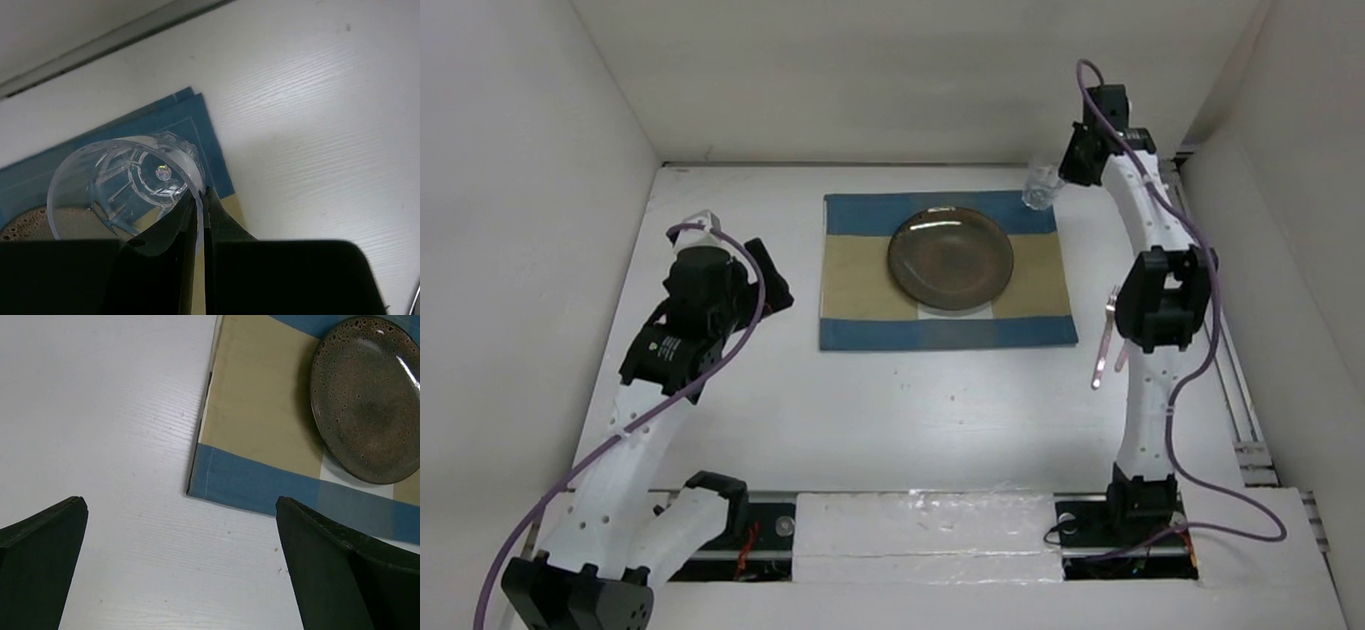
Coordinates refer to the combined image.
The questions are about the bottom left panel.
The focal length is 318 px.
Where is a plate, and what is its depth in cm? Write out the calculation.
Position in the image: (375, 400)
Endpoints: (374, 316), (374, 484)
Apparent size = 484 - 316 = 168 px
Real size ≈ 24.0 cm
Distance from the camera = focal length × real size / apparent size = 318 × 24.0 / 168 = 45.4 cm
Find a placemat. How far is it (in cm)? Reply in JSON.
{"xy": [264, 383], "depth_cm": 40.6}
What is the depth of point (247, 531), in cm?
39.1
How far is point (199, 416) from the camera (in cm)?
37.8
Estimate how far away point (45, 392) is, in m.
0.327
